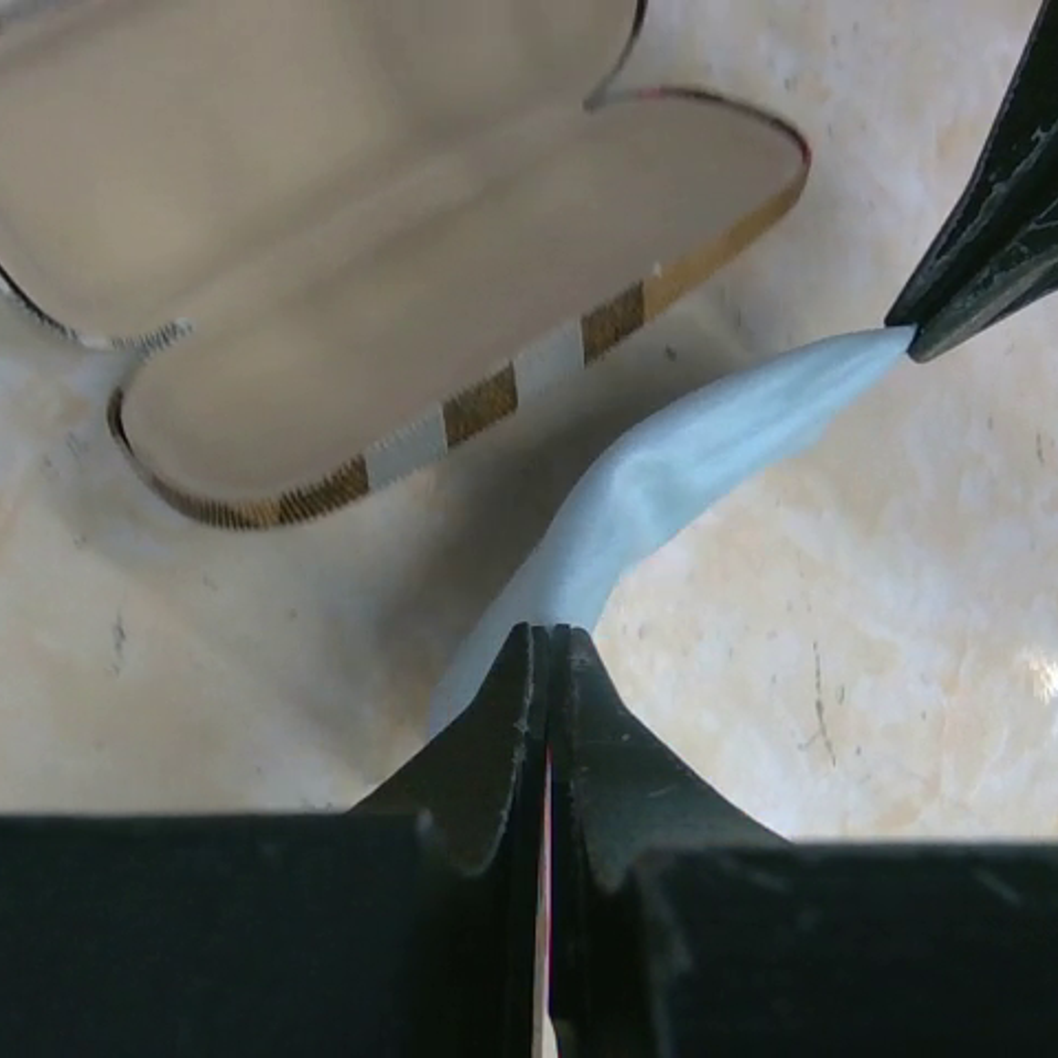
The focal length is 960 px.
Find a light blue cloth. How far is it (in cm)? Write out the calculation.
Location: (660, 474)
Opposite edges: (452, 662), (838, 336)
Span in pixels = sqrt((838 - 452)^2 + (662 - 336)^2) = 505 px
Physical span: about 10.3 cm
Depth = focal length * physical span / span in pixels = 960 * 10.3 / 505 = 19.6 cm
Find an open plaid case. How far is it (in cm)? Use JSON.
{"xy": [329, 243], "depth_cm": 21.2}
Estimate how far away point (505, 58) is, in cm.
23.3
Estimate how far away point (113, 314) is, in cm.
18.6
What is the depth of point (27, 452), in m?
0.18
